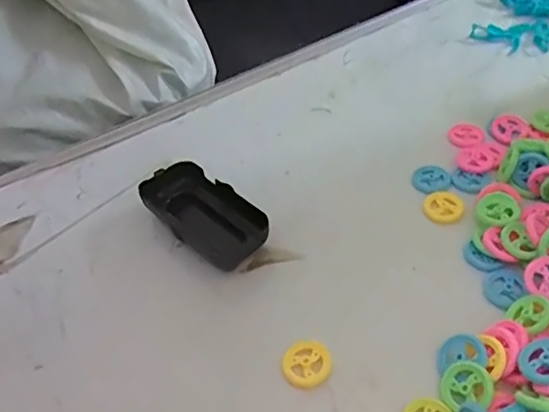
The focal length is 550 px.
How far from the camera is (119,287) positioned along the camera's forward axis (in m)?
0.406

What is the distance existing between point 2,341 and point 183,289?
0.397 feet

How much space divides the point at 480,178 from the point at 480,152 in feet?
0.087

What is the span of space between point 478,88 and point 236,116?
0.246 meters

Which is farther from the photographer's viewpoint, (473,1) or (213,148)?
(473,1)

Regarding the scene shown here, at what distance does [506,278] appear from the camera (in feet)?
1.202

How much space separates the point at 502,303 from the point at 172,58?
515mm

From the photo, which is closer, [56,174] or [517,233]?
[517,233]

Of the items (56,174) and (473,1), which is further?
(473,1)

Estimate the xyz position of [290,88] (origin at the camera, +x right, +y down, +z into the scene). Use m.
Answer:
(0.016, -0.119, 0.558)

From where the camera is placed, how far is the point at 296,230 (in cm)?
42.9

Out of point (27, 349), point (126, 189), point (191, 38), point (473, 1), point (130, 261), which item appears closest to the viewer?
point (27, 349)

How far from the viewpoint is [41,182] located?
484mm

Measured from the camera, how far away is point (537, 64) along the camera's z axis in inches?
22.28

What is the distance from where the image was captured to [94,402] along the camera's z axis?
0.370 metres

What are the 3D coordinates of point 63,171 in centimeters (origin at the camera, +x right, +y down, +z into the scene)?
(-18.5, -3.0, 49.1)

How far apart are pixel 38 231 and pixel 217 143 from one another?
0.538 ft

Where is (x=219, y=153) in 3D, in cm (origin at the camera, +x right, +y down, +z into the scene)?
(-4.7, -4.6, 48.0)

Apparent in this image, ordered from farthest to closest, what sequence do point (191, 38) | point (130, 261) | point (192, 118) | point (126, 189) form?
1. point (191, 38)
2. point (192, 118)
3. point (126, 189)
4. point (130, 261)

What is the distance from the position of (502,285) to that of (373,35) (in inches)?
14.30

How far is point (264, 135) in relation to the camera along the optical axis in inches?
19.83

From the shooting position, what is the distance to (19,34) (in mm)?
811

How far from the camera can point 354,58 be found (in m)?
0.602
